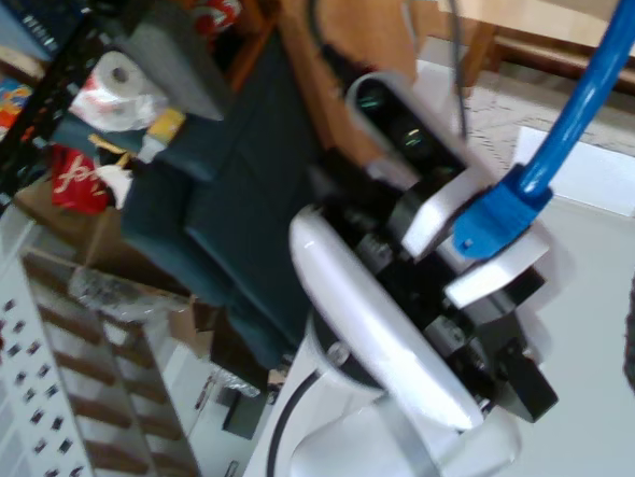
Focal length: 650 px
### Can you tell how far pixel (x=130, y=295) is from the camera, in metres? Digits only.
3.62

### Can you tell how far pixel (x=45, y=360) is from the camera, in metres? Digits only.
3.67

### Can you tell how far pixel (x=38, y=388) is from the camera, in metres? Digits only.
3.62

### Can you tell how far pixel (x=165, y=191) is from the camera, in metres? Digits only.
2.05

